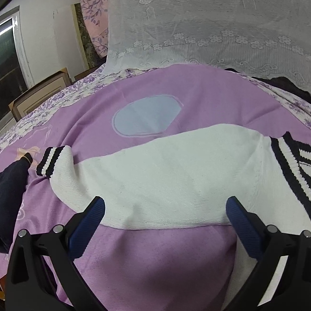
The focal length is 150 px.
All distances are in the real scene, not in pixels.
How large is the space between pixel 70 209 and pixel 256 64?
2.301 feet

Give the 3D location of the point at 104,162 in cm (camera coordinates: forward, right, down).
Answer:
(22.3, -8.1, 1.1)

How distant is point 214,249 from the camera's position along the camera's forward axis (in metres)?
0.115

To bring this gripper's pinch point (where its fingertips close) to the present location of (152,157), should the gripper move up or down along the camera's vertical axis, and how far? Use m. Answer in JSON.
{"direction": "up", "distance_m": 0.034}

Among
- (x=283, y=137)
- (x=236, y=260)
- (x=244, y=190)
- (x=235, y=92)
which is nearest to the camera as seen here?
(x=236, y=260)

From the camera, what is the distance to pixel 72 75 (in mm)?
1129

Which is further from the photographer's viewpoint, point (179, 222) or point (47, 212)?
point (47, 212)

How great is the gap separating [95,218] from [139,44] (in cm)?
78.8

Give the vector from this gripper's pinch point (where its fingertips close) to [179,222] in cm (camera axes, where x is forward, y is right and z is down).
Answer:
(0.8, 1.5, 3.2)

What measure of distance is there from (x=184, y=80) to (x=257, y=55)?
1.119ft

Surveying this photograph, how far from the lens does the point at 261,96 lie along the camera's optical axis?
0.990 feet

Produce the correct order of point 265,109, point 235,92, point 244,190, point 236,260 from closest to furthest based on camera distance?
point 236,260, point 244,190, point 265,109, point 235,92

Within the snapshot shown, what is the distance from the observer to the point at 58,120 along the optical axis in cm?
36.9

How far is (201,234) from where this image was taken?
12.9cm

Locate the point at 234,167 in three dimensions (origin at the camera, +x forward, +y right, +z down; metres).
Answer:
(0.170, 0.102, 0.015)

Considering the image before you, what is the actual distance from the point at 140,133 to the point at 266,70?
0.550 m

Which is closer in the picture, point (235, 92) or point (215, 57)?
point (235, 92)

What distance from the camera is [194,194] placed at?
0.156m

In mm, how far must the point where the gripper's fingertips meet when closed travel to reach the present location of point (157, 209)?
31

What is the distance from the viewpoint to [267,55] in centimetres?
33.2

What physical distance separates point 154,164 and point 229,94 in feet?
0.888

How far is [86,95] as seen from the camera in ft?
1.597

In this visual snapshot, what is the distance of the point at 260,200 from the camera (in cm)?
13.8

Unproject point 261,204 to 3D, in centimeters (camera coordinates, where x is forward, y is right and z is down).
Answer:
(13.4, 12.4, 5.8)

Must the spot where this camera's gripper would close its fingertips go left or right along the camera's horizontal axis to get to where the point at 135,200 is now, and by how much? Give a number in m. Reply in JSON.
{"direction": "left", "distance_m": 0.032}

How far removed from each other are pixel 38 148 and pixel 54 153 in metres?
0.145

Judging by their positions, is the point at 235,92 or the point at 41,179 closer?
the point at 41,179
